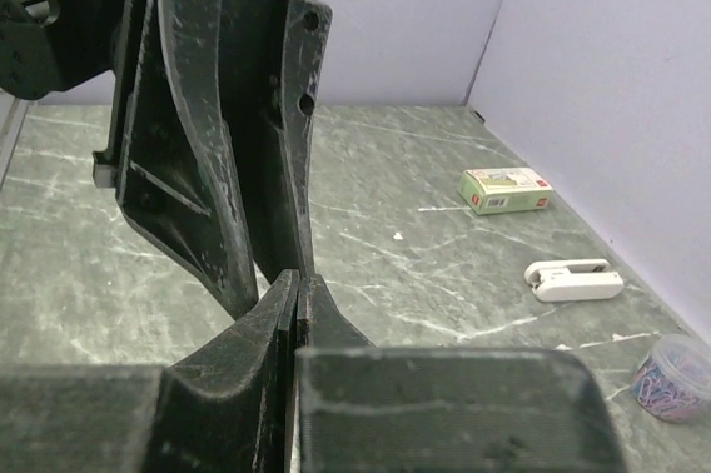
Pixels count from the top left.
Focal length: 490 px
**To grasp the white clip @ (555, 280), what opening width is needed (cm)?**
I'd put it at 4.3 centimeters.

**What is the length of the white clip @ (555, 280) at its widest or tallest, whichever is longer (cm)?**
My estimate is 10.3 centimeters.

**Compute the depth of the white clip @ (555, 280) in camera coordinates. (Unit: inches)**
That's 20.4 inches.

